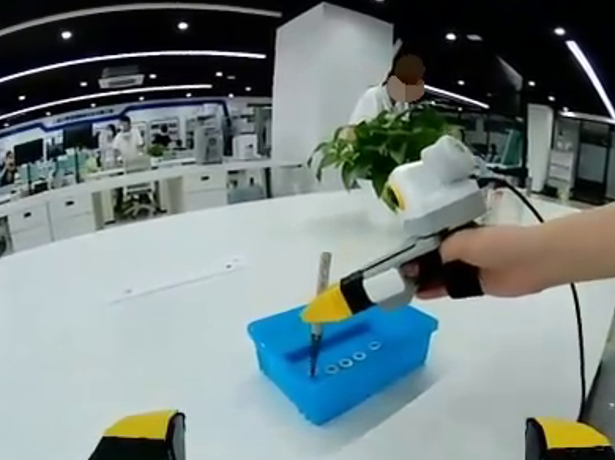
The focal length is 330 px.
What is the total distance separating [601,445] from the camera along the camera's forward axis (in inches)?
2.07

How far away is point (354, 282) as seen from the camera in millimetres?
264

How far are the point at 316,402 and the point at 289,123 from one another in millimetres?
3486

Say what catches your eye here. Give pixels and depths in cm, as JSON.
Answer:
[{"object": "forearm", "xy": [577, 251], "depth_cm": 18.4}]

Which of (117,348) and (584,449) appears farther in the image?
(117,348)

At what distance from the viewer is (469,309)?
43.5 cm

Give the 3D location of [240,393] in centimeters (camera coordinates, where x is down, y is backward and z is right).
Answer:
(15.9, -29.9, -7.2)

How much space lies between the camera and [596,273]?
17.9 centimetres

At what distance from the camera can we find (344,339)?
0.379 metres

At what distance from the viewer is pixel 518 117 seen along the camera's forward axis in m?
1.723

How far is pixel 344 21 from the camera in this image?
285.8 centimetres

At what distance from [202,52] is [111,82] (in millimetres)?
1772

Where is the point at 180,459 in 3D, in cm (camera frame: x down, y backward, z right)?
(6.9, -8.1, -4.3)

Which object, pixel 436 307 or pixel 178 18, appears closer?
pixel 436 307

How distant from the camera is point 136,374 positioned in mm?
317

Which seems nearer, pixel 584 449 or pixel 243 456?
pixel 584 449

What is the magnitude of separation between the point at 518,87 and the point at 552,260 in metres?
2.062

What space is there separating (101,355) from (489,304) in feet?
1.825
